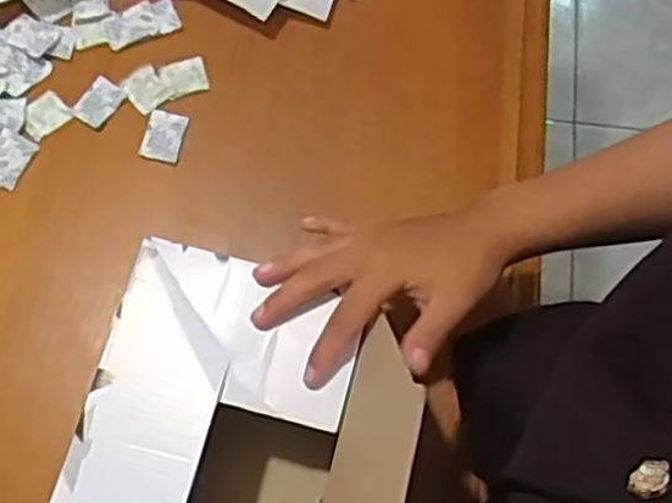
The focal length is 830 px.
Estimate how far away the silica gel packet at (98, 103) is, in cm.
65.0
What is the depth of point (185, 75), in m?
0.657
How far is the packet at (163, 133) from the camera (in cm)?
64.6
